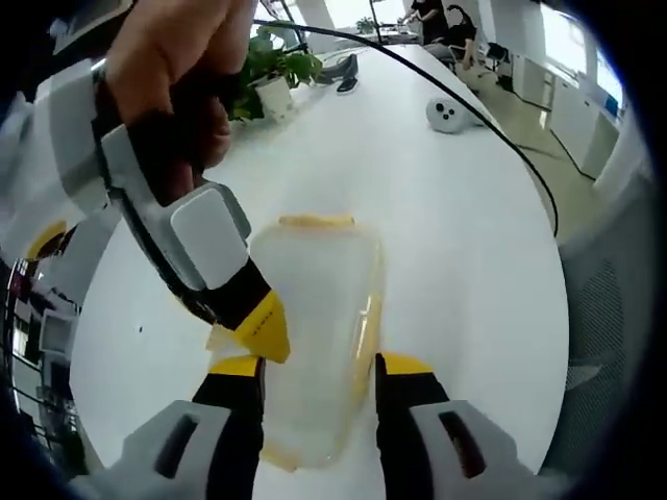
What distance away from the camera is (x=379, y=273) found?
215mm

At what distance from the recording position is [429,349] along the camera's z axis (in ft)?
0.54

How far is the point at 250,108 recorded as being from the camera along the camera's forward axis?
0.42 meters

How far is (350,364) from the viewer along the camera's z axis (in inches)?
6.99

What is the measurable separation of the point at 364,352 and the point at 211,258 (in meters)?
0.16

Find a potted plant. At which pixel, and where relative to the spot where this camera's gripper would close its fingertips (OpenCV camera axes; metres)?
(274, 75), offset (-0.126, -0.465, 0.260)

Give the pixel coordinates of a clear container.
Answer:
[313,332]

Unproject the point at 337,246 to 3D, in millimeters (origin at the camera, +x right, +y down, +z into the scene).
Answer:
(8, -6, 244)

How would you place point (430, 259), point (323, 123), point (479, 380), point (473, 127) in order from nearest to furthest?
point (479, 380) < point (430, 259) < point (473, 127) < point (323, 123)

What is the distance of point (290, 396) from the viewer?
0.564 ft

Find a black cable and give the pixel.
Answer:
[478,114]

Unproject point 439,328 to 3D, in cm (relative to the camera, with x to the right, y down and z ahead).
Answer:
(9.8, 6.9, 17.2)

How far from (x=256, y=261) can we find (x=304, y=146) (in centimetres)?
23.9

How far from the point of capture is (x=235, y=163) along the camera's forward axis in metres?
0.42

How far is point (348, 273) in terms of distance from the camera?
0.22 m

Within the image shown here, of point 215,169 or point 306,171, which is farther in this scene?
point 215,169

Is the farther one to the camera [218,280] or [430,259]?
[430,259]

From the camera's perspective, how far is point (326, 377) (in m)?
0.17

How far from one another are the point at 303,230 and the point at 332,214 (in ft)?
0.14

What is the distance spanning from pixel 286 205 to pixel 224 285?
245 mm
